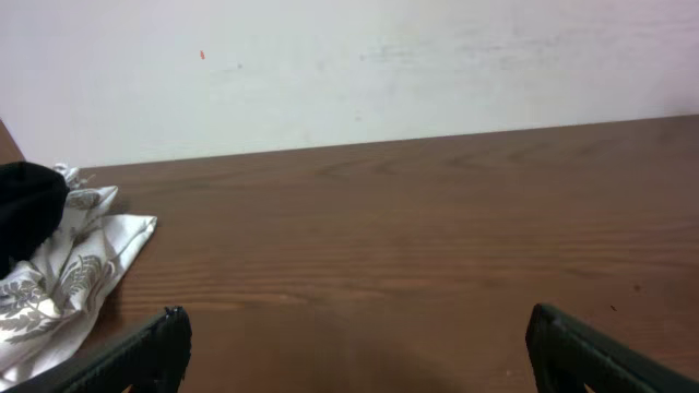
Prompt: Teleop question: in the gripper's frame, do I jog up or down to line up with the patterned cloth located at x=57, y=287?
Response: It's down.

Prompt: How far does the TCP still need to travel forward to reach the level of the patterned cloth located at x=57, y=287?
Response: Estimated 17.8 centimetres.

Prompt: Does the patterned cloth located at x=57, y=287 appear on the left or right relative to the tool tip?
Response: For the patterned cloth located at x=57, y=287, it's left.

